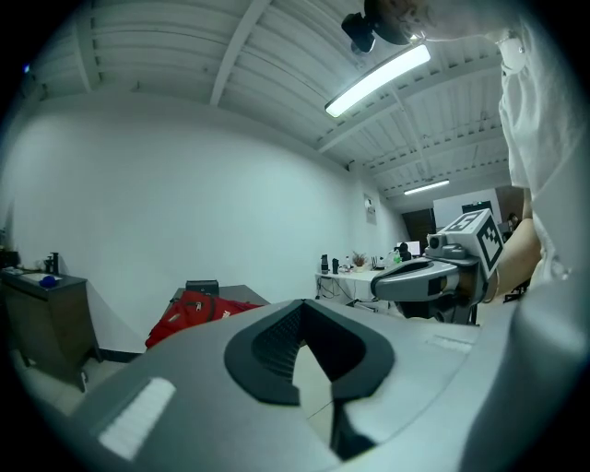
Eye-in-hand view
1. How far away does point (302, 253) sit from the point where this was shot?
About 171.7 centimeters.
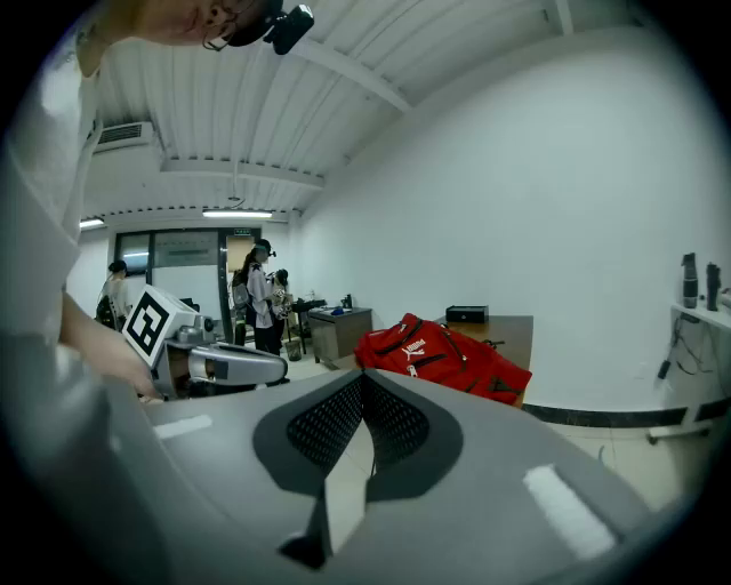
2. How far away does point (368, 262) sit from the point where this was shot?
About 197.4 centimeters.
